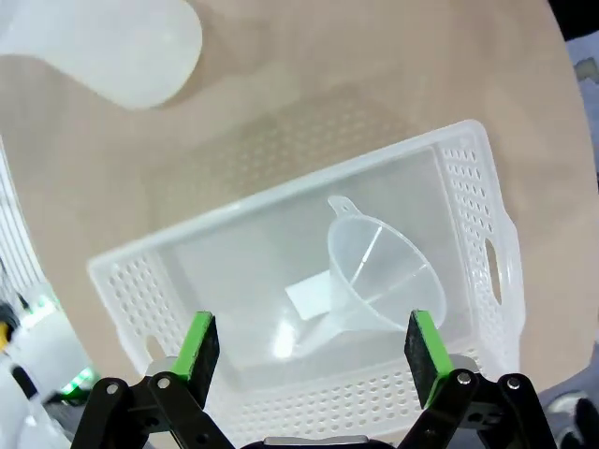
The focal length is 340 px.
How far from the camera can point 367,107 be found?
9.54 inches

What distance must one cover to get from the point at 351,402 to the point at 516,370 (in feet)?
0.478

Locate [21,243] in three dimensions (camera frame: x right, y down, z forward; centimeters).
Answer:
(-53.7, 2.3, 49.0)

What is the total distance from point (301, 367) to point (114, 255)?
0.654ft

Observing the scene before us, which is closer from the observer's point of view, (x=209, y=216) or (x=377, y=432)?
(x=209, y=216)

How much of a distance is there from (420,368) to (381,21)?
238 millimetres

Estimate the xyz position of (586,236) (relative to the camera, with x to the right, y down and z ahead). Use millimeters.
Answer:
(272, 4, 245)

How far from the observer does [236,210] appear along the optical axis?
20.0cm

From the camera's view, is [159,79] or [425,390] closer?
[425,390]

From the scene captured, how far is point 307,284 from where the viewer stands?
0.286 metres

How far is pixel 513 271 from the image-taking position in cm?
19.0

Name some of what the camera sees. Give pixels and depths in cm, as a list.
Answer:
- funnel [379, 275]: 27.7 cm

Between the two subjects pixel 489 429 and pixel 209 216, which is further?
pixel 209 216

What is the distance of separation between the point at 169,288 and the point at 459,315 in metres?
0.268

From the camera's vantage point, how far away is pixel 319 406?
0.286 m

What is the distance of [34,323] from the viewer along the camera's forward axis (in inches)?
17.40

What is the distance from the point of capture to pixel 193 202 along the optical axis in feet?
0.915

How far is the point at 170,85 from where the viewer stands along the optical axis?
0.233 meters
